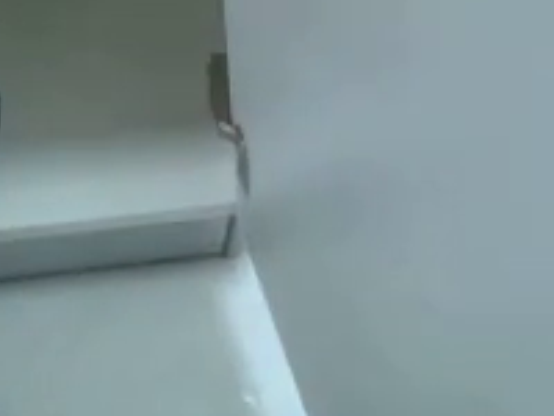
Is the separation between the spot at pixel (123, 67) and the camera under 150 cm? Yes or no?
yes
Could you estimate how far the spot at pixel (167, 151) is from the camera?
Estimated at 72.3 cm.
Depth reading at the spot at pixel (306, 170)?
Depth: 48.8 cm.
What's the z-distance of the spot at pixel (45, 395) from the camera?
Maybe 75.2 cm.
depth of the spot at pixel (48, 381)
Depth: 75.8 cm.
